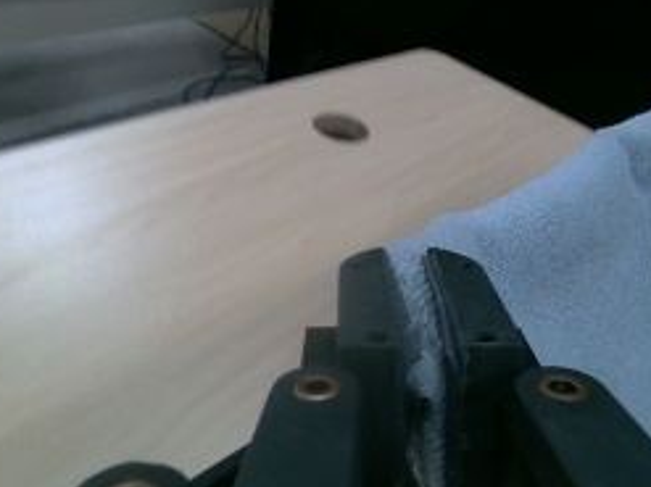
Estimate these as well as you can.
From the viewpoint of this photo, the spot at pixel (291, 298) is 32.8 cm away.
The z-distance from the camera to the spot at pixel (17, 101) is 165.1 cm.
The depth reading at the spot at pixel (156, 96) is 184.0 cm.
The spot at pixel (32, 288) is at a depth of 30.1 cm.
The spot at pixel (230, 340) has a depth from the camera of 29.8 cm.
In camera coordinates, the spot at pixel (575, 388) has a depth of 6.9 cm.
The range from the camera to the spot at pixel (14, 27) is 139.2 cm.
